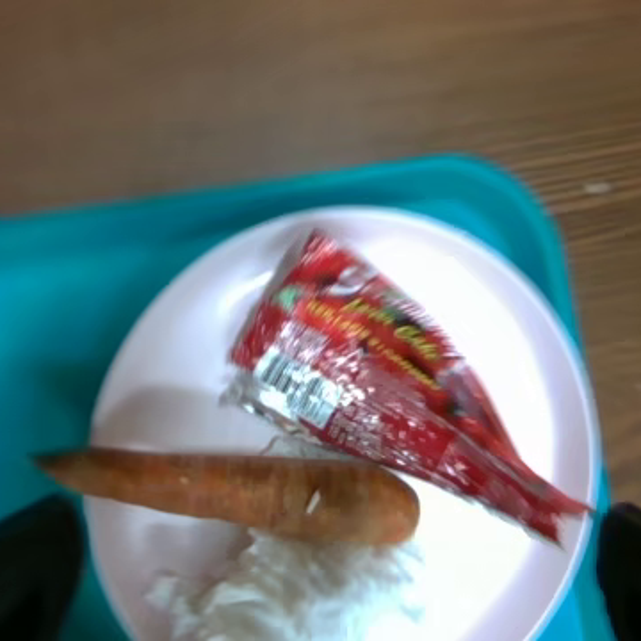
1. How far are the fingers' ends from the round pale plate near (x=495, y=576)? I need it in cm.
16.4 cm
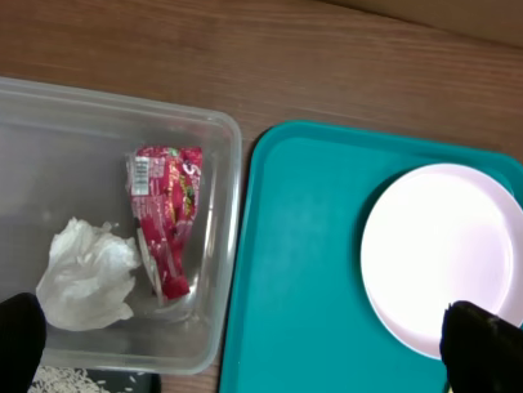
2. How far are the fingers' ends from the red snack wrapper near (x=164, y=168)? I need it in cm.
29.0 cm
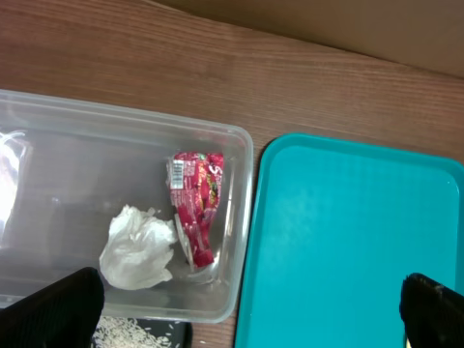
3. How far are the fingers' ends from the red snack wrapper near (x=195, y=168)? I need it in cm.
28.8 cm
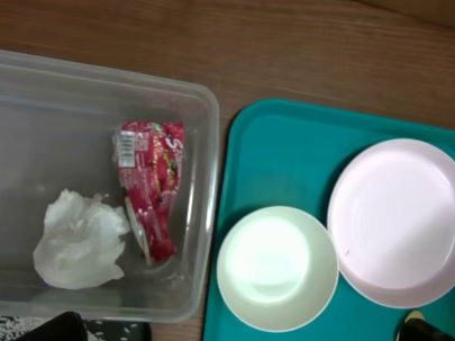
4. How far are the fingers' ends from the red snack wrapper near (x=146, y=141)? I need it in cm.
28.8 cm
